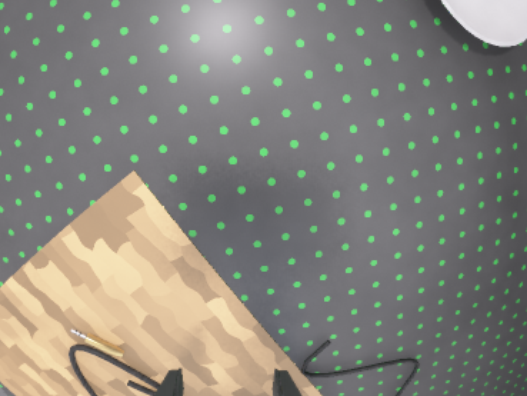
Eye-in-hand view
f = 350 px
side-to-side offset of the plug from fingertips
Roughly is fine. Tell me briefly.
10 cm to the left, more or less.
sideways + vertical offset from gripper axis to pixel (x=234, y=36)
Roughly is fine. Answer in a sentence.
Move 0 cm to the right and 14 cm up.
Tool tip moves 21 cm along its heading. Still short of pixel (x=234, y=36) afterwards? Write 1 for yes and 0 for no.
0
For this image, determine the depth of the plug. Roughly is fine. Tell me briefly.
25 cm or so.
